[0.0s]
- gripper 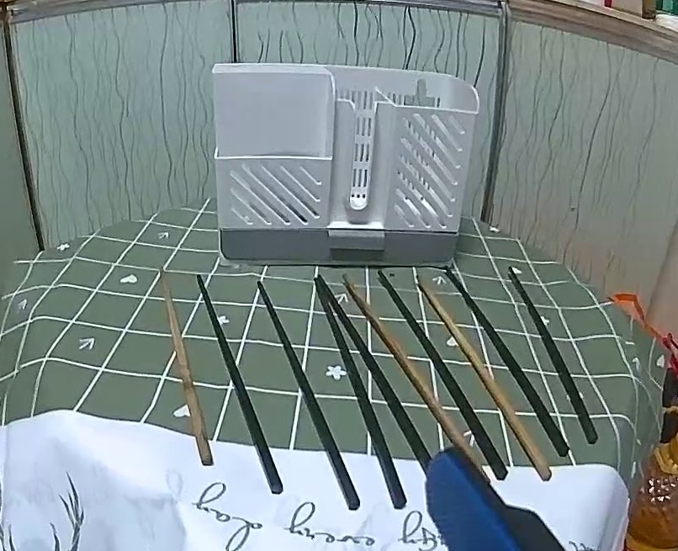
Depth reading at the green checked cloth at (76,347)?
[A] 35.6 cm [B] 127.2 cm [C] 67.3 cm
A
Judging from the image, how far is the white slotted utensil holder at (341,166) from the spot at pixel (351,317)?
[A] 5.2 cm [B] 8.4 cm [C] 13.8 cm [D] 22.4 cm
C
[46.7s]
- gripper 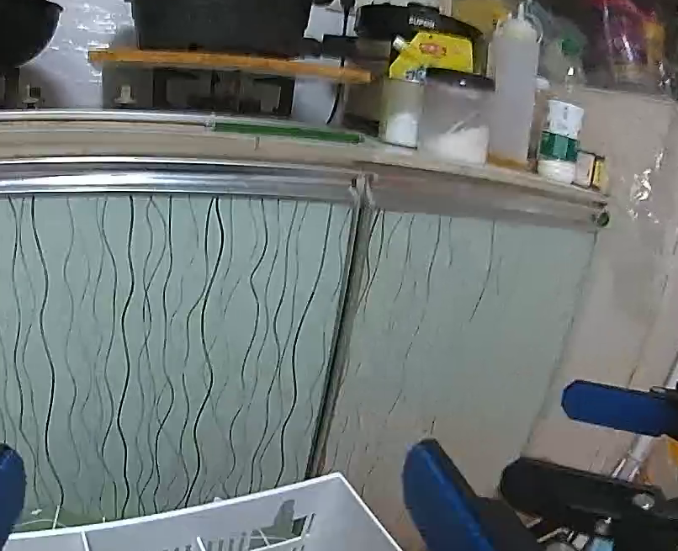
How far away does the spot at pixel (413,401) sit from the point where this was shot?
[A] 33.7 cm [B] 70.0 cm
B
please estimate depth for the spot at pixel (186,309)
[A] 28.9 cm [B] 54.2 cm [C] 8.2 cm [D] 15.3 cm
B
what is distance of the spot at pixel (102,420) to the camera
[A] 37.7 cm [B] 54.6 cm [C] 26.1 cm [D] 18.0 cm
B
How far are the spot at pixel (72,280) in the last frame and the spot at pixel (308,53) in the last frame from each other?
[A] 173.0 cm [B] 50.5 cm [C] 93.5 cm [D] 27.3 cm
B
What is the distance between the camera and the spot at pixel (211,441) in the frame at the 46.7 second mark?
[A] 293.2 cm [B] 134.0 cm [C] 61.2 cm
C
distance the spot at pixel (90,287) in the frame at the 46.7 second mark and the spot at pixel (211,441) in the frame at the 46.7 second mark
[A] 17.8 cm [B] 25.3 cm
B
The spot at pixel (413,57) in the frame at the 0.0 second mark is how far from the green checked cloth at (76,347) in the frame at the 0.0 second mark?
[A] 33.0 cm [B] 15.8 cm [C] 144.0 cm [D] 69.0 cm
D
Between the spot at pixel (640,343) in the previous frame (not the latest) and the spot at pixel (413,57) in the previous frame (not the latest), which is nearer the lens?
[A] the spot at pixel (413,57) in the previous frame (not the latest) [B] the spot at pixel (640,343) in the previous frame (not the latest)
B
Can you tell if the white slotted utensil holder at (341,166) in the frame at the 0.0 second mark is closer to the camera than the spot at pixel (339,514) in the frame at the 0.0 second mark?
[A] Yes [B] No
B
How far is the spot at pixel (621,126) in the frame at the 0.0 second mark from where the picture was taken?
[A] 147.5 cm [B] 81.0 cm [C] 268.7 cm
B
